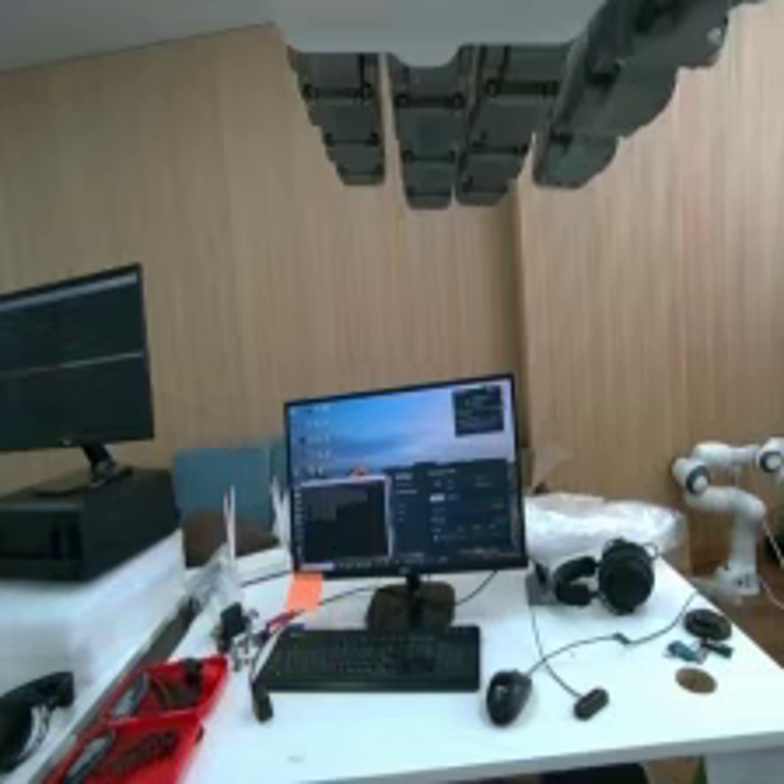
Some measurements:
1. Camera distance of the desk?
1. 46 centimetres 2. 77 centimetres
2.
2. What would the monitor measure tip to tip?
1. 17 centimetres 2. 53 centimetres 3. 30 centimetres
2.
3. Estimate depth: the monitor.
1. 164 centimetres 2. 109 centimetres 3. 73 centimetres
2.
